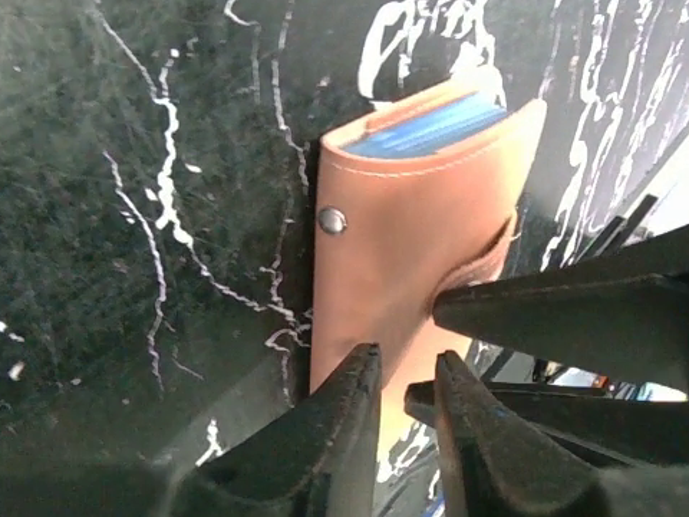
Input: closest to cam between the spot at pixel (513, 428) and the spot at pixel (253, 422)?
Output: the spot at pixel (513, 428)
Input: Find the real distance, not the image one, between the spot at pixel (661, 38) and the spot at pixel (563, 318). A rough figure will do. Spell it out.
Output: two hundred thirty-seven millimetres
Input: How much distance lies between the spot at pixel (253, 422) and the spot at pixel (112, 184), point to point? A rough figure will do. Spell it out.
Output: eighty-one millimetres
